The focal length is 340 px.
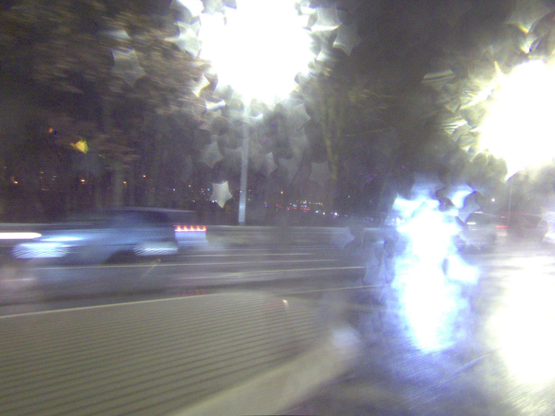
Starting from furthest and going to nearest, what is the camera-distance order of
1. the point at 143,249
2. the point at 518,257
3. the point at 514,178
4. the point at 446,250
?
1. the point at 514,178
2. the point at 446,250
3. the point at 518,257
4. the point at 143,249

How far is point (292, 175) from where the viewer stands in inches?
1183

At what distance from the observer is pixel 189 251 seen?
32.1 feet

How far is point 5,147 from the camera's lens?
15971mm

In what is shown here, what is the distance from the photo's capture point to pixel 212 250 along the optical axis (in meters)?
10.6

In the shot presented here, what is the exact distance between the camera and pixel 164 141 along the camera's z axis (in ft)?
65.5

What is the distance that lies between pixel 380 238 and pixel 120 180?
12339 mm

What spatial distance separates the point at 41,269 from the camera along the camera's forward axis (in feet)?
23.0

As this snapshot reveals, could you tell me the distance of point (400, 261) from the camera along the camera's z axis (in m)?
9.75

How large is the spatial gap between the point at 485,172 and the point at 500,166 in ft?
35.9

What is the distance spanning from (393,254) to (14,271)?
9.92m

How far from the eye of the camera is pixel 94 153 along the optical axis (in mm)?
17662

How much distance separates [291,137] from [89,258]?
22.2 meters

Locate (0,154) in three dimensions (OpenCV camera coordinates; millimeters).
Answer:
(-12633, -2337, 15771)

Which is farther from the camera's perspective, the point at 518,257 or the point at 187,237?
the point at 518,257

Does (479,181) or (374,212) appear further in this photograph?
(479,181)

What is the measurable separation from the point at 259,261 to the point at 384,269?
3.16 m

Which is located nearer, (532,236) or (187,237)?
(187,237)

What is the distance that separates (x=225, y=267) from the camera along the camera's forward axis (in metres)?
8.01

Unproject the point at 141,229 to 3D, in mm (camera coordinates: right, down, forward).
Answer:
(-3705, 566, 9300)

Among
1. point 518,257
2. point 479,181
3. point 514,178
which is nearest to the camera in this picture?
point 518,257

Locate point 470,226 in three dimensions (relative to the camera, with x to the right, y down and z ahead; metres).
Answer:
(8.07, 0.76, 14.14)

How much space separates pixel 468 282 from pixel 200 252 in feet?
22.8
